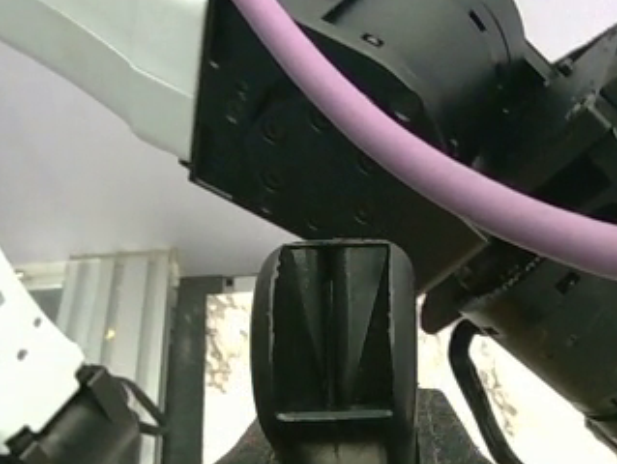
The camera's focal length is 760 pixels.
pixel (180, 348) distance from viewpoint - 0.629 m
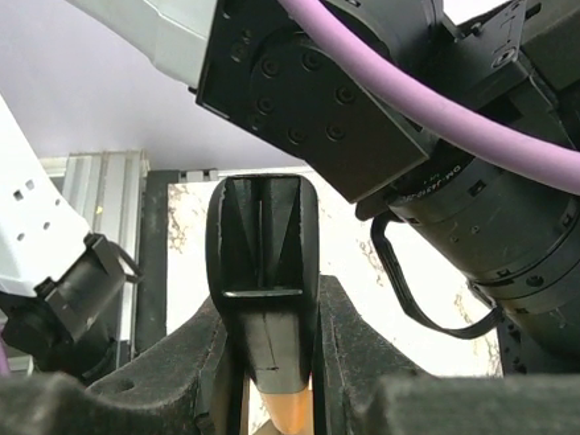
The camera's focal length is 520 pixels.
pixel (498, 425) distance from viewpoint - 0.032 m
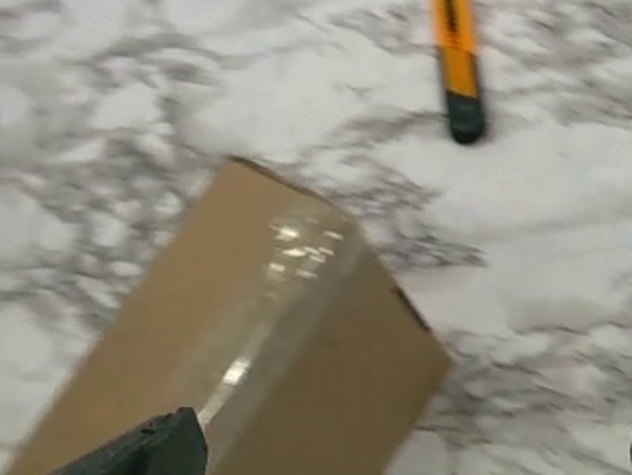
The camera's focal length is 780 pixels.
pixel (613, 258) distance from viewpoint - 0.418 m
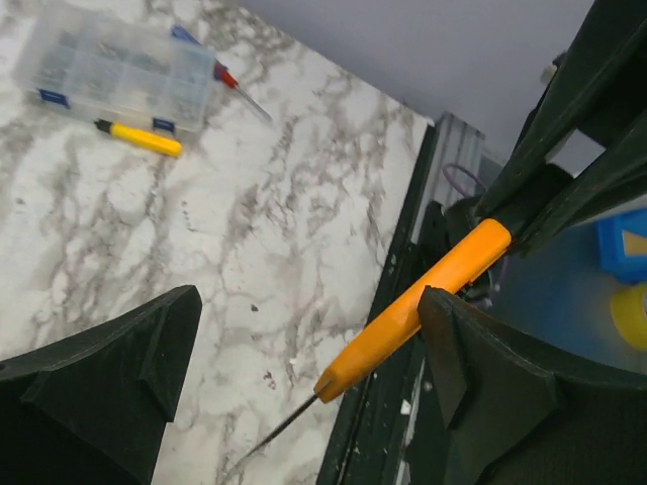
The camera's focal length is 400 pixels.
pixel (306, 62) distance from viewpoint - 0.658 m
